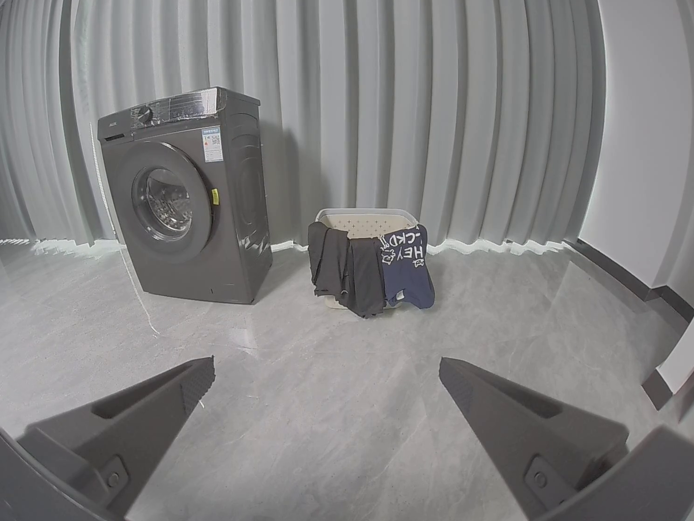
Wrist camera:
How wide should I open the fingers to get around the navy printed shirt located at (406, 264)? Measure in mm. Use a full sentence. The width across the navy printed shirt located at (406, 264) works out to 154 mm.
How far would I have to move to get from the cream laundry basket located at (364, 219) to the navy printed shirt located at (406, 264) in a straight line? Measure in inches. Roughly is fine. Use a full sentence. The actual distance between the cream laundry basket located at (364, 219) and the navy printed shirt located at (406, 264) is close to 12 in.
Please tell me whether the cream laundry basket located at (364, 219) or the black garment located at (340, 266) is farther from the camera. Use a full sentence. Between the black garment located at (340, 266) and the cream laundry basket located at (364, 219), the one that lies farther from the camera is the cream laundry basket.
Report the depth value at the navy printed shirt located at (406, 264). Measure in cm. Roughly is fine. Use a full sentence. The navy printed shirt located at (406, 264) appears at a camera distance of 81 cm.
